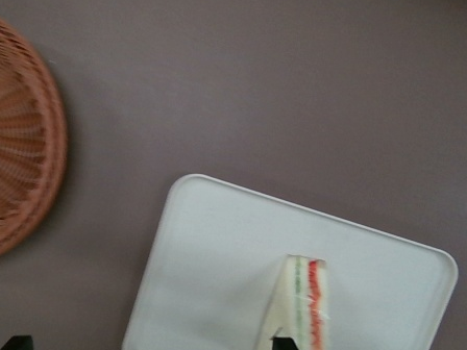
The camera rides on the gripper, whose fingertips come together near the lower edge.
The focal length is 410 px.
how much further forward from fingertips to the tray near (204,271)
0.339 m
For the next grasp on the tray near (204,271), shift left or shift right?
right
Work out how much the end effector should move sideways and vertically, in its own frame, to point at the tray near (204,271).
right: 0.037 m / down: 0.079 m
